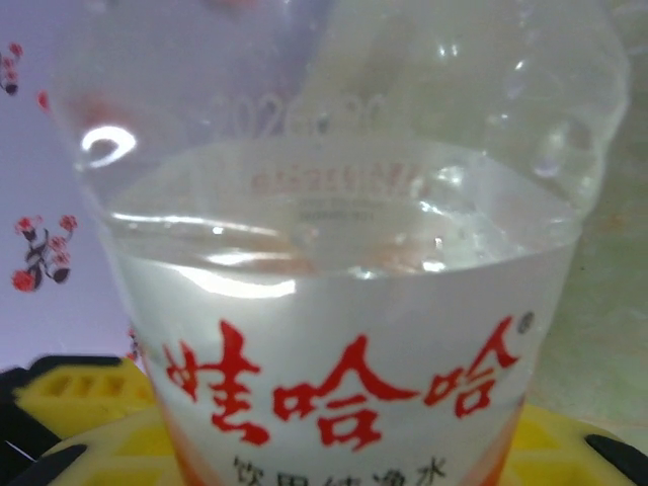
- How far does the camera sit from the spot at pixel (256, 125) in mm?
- 178 millimeters from the camera.
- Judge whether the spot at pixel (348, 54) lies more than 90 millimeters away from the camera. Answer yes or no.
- Yes.
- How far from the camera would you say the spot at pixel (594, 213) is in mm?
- Depth: 257 millimeters.
